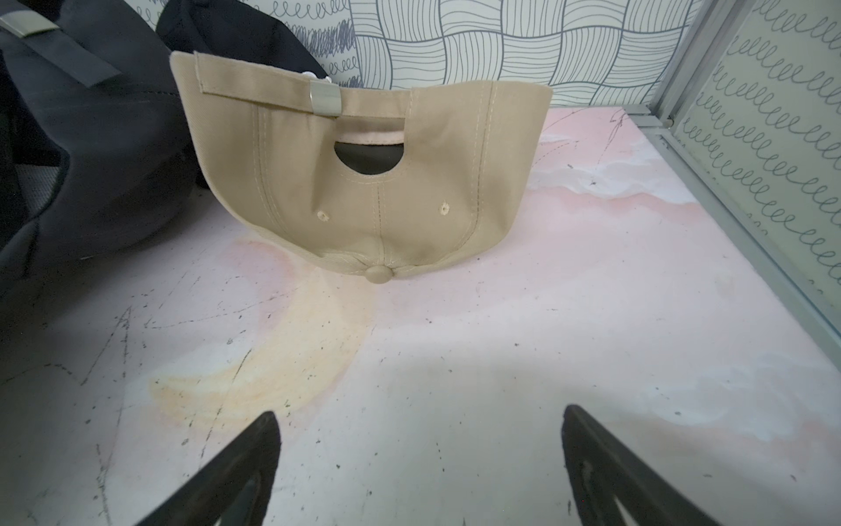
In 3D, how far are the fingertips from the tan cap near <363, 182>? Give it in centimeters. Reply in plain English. Straight-line range from the fingertips to the tan cap near <363, 182>: 18.4cm.
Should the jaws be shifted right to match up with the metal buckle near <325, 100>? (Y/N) N
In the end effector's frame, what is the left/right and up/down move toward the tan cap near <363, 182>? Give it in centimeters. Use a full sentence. The alignment correction needed for the tan cap near <363, 182> in the gripper's frame is 4.5cm to the left and 3.2cm up.
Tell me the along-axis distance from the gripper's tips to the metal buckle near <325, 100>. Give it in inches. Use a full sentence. The axial distance from the jaws to the metal buckle near <325, 100> is 6.2in.
